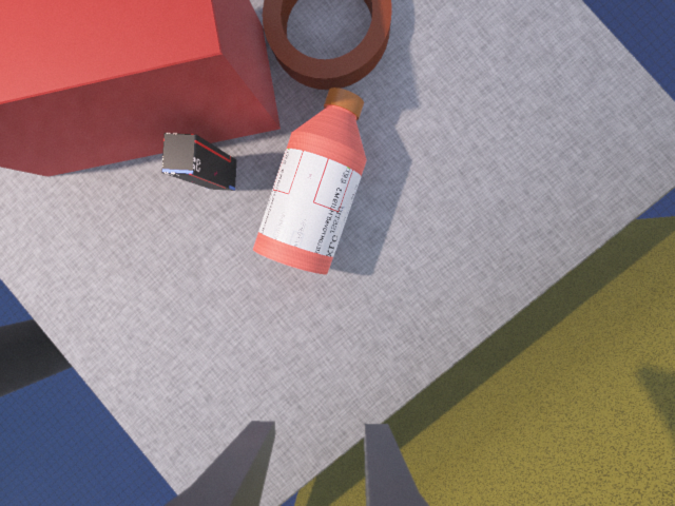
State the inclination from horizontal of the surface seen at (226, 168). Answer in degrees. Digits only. 90
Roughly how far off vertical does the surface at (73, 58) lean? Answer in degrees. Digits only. 90
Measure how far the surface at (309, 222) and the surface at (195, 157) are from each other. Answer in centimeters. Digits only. 9.1
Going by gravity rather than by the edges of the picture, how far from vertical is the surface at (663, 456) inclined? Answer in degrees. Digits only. 0
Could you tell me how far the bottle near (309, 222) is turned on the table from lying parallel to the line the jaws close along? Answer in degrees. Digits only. 71
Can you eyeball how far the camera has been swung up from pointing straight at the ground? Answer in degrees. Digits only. 5
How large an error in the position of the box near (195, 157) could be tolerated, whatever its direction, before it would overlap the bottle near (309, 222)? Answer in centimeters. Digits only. 4.3
